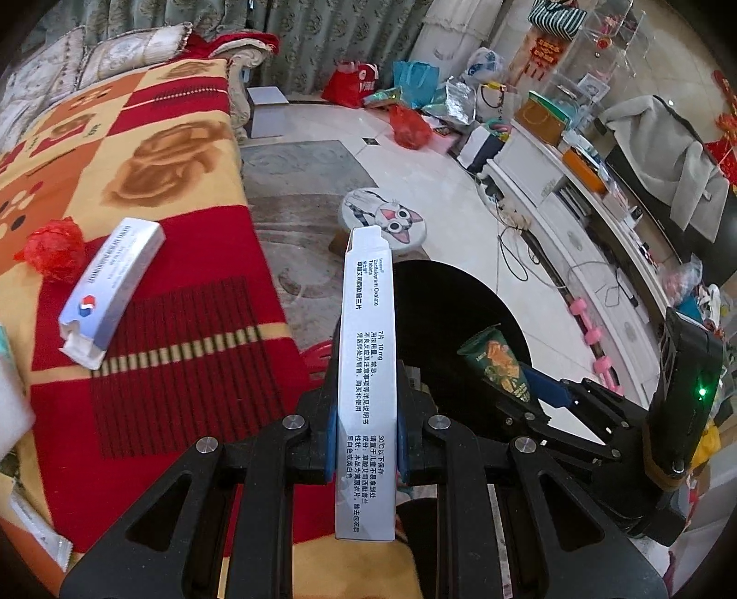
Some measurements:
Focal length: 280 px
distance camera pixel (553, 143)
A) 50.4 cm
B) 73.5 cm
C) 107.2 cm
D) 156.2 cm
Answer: C
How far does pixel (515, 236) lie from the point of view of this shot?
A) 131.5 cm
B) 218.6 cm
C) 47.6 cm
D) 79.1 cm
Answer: A
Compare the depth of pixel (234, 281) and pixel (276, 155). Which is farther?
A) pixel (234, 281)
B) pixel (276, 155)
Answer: B
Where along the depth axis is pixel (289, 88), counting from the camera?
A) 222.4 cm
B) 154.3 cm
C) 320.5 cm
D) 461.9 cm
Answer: B
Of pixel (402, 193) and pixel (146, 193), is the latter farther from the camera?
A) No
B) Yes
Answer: A
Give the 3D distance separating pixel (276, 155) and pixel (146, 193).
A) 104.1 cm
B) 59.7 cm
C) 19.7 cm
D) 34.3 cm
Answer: A
